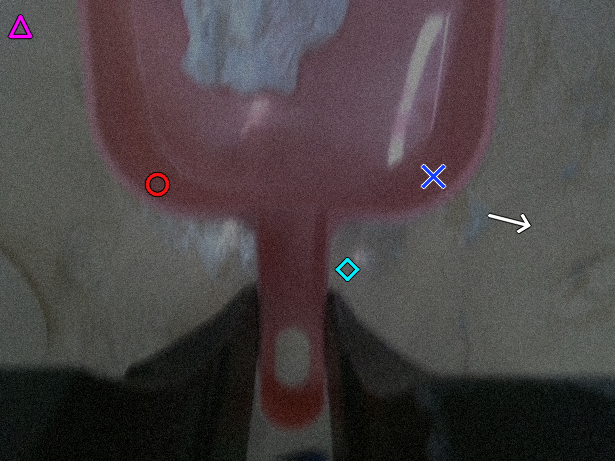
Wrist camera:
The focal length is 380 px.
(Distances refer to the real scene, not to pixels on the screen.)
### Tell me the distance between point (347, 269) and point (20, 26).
181 mm

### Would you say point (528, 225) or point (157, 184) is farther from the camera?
point (528, 225)

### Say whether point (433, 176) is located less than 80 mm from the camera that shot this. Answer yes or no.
no

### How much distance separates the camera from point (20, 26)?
151 mm

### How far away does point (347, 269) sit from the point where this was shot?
206 mm

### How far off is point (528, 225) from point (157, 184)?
178 mm

